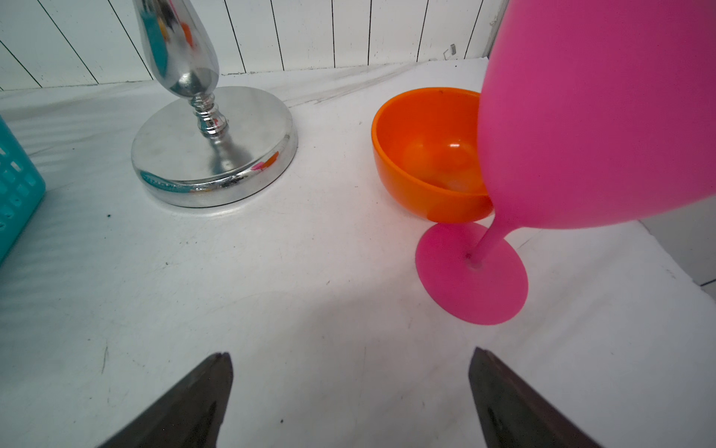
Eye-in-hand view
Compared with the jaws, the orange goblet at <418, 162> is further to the right in the image.
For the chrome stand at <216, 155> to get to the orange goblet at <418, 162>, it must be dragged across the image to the right.
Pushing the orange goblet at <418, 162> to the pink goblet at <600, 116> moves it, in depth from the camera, closer
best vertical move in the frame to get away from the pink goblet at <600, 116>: down
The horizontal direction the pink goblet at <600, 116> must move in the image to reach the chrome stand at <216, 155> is left.
